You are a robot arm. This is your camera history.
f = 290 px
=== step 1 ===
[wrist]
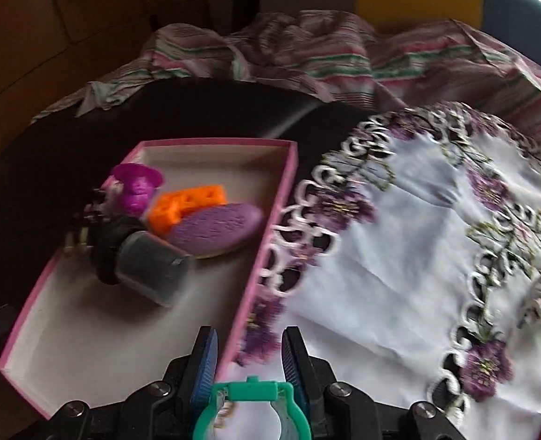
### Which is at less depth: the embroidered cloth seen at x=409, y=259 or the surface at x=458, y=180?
the embroidered cloth seen at x=409, y=259

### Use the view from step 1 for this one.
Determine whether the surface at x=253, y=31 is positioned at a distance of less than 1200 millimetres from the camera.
yep

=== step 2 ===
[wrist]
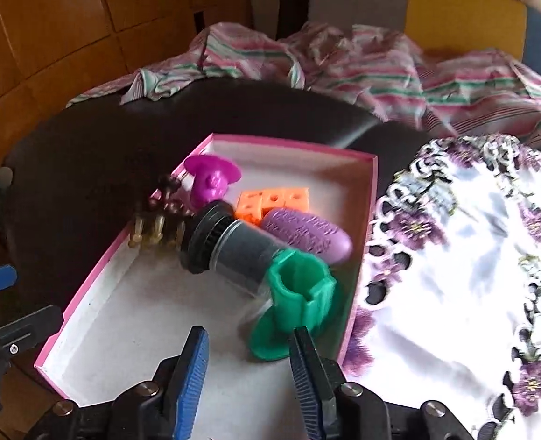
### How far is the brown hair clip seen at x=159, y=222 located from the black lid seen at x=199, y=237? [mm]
37 millimetres

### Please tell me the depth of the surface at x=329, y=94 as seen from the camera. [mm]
533 millimetres

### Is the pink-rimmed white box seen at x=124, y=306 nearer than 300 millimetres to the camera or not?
yep

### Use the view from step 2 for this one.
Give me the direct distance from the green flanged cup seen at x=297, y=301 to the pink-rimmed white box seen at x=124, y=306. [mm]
148 millimetres

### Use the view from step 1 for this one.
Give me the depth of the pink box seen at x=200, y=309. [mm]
196 millimetres

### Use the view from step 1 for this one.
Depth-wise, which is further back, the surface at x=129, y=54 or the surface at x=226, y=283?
the surface at x=129, y=54

